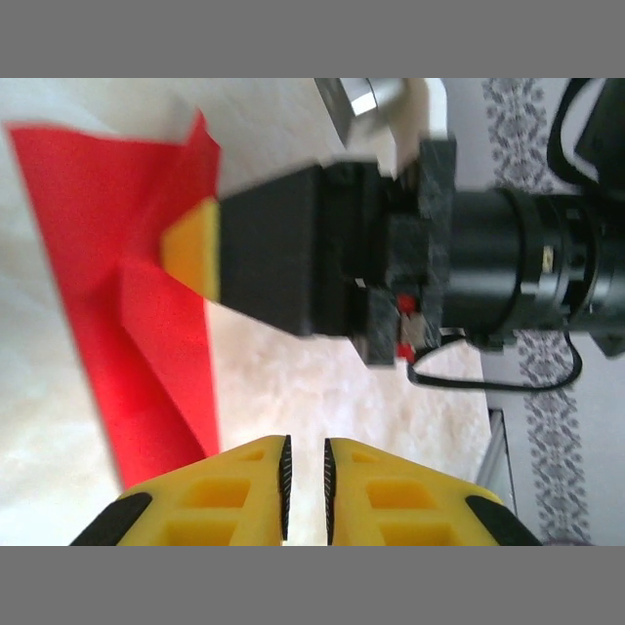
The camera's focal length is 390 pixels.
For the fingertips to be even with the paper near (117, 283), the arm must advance 6 centimetres.
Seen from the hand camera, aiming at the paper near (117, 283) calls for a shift up.
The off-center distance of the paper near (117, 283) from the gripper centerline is 7 centimetres to the left.
